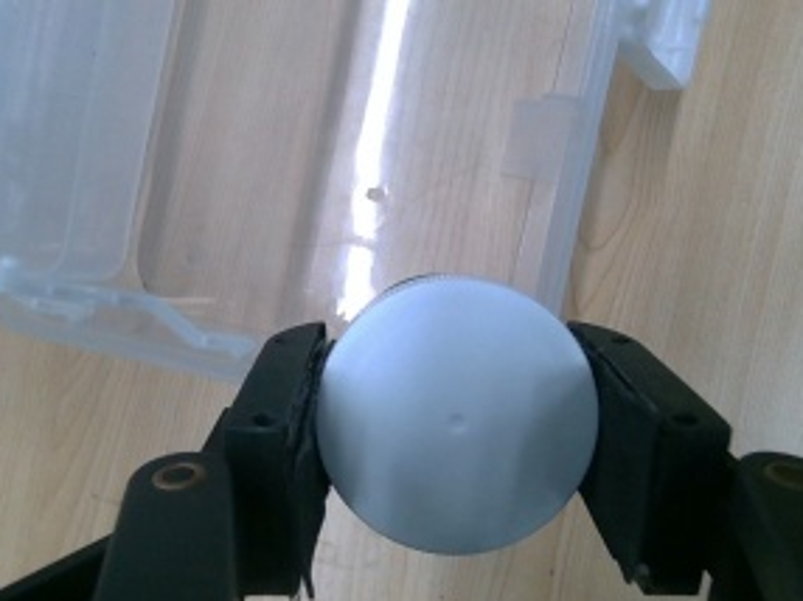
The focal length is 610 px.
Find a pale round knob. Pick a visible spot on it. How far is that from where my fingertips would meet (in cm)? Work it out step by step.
Where the fingertips would meet: pixel (437, 372), depth ≈ 11.2 cm
Pale round knob: pixel (459, 391), depth ≈ 8.5 cm
Forward = object depth - fingertip depth = 8.5 - 11.2 = -2.7 cm
Right of the fingertips ≈ 0.1 cm
Down from the fingertips ≈ 0.1 cm
Straight-line distance = √(forward² + right² + down²) = √((-2.7)² + 0.1² + 0.1²) = 2.7 cm
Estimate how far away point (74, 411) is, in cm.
29.4
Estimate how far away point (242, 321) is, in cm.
28.2
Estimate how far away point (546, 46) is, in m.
0.261
